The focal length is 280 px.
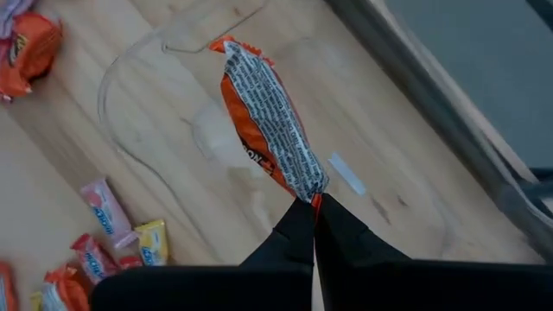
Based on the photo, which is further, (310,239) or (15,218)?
(15,218)

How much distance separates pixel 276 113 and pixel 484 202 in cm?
23.5

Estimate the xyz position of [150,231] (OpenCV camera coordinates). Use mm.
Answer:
(-108, 64, 236)

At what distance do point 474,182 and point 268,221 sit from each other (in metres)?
0.18

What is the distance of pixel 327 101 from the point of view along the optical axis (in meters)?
0.24

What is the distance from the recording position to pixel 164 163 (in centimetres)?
24.3

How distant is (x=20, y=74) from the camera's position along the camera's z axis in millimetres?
218

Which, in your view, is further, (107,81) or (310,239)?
(107,81)

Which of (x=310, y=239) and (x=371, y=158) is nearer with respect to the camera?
(x=310, y=239)

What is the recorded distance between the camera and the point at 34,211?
0.24m

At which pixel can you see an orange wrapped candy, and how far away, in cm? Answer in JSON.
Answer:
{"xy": [263, 122], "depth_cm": 10.2}

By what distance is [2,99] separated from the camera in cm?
24.2

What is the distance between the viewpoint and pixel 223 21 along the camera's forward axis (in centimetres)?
24.5

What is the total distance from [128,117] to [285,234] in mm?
224

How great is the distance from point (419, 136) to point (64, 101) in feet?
1.02

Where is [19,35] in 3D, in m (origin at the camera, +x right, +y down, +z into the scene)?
(-0.206, -0.096, 0.221)

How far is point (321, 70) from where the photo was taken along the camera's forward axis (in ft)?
0.80

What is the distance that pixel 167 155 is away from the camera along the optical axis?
24.3cm
